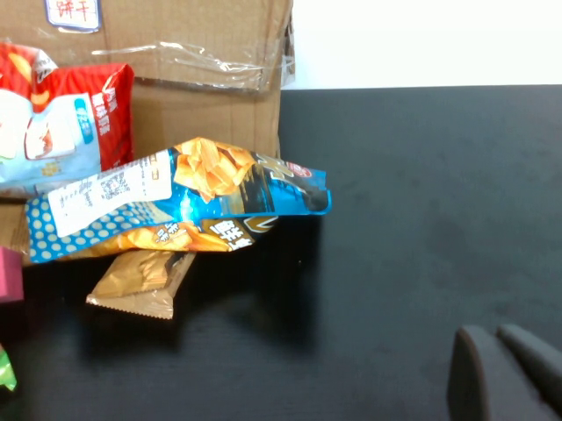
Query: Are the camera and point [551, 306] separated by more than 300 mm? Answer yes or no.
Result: yes
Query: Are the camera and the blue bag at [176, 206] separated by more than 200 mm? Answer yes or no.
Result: yes
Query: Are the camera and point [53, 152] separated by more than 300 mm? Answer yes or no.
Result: yes
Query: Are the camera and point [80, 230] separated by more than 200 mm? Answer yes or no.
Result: yes
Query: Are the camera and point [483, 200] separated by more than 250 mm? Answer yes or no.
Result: yes
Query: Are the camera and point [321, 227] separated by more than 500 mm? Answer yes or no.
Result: no
